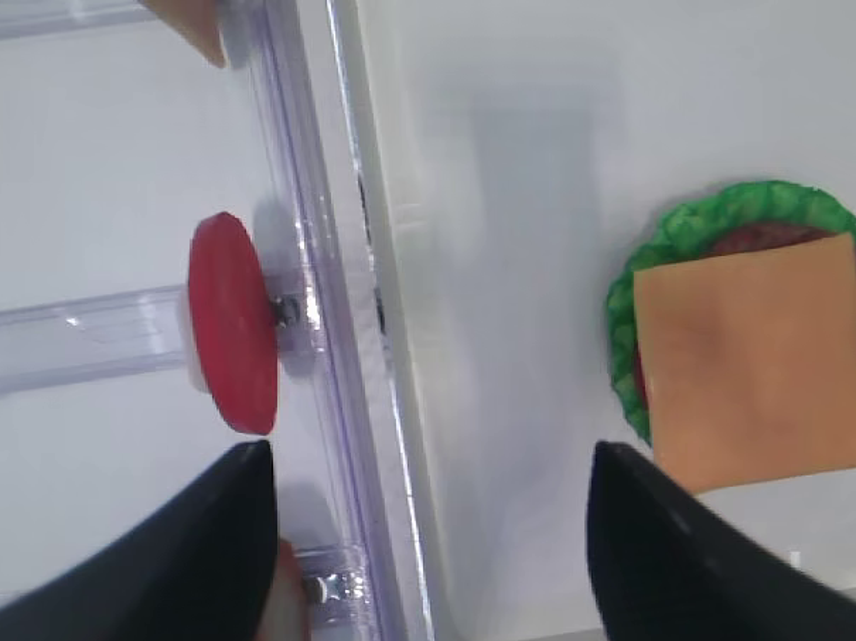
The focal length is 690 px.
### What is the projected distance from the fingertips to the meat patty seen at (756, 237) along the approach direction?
Around 14.8 cm

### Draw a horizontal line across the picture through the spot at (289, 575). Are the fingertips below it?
No

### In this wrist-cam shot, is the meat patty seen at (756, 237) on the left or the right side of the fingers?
Right

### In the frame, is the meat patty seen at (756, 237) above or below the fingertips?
Above

